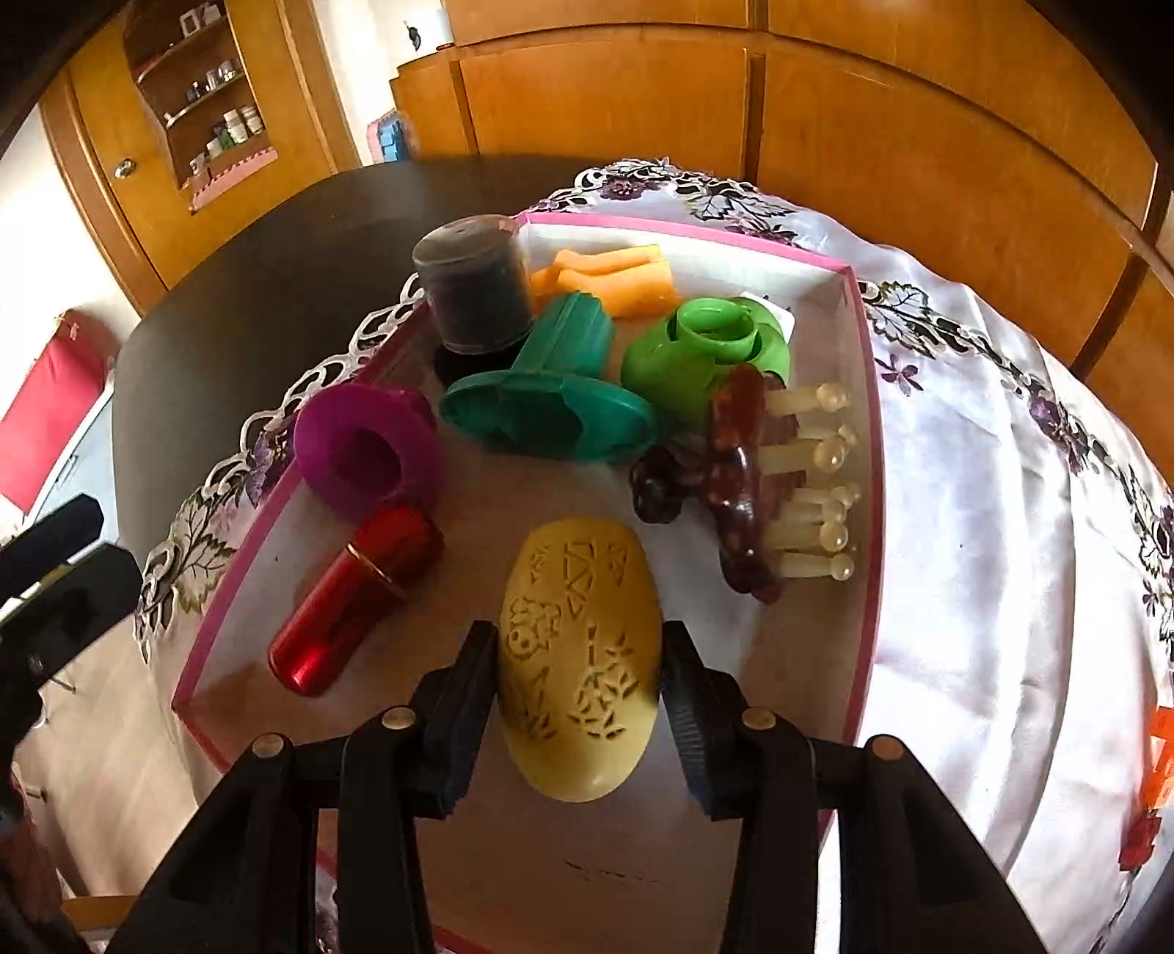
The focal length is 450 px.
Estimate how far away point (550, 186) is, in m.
0.332
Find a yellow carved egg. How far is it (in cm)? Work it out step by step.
Location: (580, 610)
Endpoints: (498, 658), (659, 662)
Apparent size = sqrt((659 - 498)**2 + (662 - 658)**2) = 161 px
Real size ~ 3.9 cm
Depth = focal length * real size / apparent size = 450 * 3.9 / 161 = 10.9 cm
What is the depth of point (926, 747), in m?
0.102
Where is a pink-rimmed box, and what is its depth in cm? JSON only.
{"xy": [519, 872], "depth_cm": 9.8}
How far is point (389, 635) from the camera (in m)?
0.137
